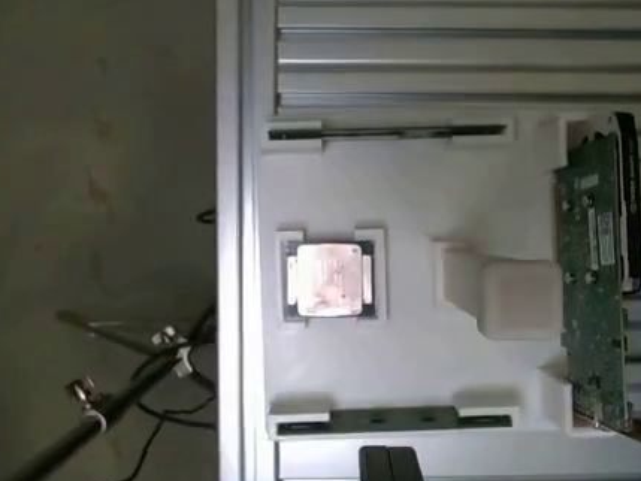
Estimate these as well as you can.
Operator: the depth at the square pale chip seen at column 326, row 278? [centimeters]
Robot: around 34.1 centimeters
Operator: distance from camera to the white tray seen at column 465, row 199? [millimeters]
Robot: around 351 millimeters
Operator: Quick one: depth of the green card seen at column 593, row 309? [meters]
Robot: around 0.297 meters
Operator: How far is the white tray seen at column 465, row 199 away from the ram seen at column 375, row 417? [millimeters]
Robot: around 140 millimeters
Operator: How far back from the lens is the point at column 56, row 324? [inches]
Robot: around 48.9 inches
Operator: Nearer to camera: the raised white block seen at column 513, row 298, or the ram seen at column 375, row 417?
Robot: the raised white block
